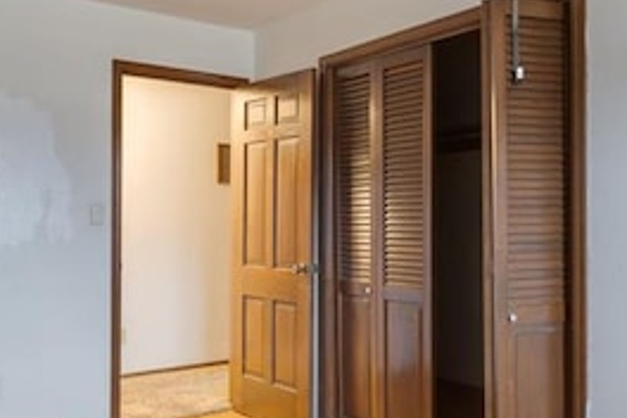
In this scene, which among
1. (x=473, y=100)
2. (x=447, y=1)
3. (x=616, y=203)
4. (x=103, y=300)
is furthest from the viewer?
(x=473, y=100)

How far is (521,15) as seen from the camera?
2.71 m

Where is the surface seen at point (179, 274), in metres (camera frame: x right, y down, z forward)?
(-1.10, 0.54, 5.81)

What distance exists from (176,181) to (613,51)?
392cm

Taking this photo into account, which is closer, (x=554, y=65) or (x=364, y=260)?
(x=554, y=65)

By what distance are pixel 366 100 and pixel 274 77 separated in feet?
2.75

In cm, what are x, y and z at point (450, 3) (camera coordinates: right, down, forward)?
(64, -96, 330)

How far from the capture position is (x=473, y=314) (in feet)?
16.3

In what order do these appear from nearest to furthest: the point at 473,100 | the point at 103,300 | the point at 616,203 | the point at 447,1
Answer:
the point at 616,203, the point at 447,1, the point at 103,300, the point at 473,100

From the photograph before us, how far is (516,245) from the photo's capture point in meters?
2.69

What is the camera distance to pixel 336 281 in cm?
400

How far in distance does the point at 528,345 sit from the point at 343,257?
146 centimetres

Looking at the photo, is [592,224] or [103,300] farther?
[103,300]

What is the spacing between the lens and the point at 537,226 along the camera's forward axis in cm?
273

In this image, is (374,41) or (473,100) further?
(473,100)

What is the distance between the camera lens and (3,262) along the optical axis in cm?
376

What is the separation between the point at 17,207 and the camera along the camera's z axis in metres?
3.81

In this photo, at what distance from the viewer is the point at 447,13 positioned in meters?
3.31

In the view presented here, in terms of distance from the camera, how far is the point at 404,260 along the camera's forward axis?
357 centimetres

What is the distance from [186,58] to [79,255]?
1.38 metres

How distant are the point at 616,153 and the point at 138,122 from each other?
398cm

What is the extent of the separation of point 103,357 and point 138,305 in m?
1.53

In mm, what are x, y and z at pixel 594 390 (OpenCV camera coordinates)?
(1067, 689, 2639)
